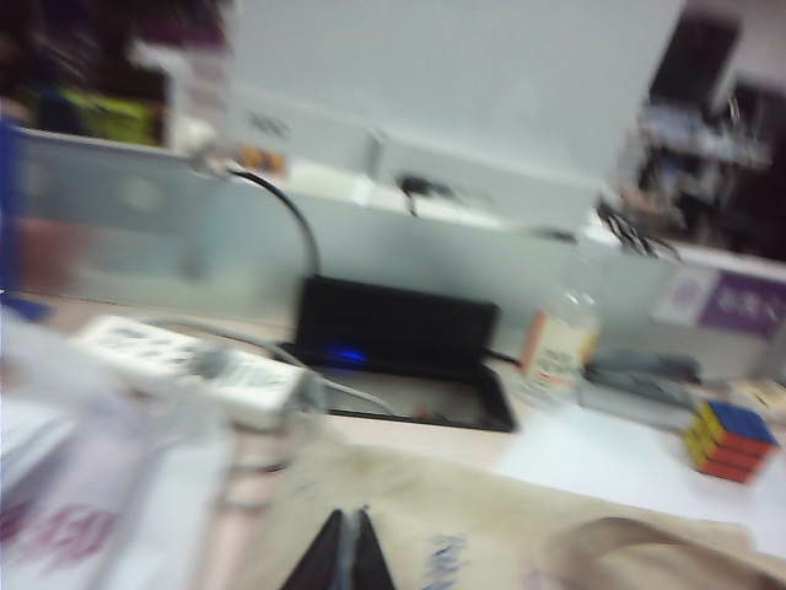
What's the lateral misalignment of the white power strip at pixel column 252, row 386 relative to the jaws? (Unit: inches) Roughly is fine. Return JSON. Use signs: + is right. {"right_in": -5}
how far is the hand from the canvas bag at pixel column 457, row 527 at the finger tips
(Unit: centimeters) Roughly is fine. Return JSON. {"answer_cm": 34}
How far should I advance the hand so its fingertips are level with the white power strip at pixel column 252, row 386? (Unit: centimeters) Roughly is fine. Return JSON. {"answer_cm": 32}
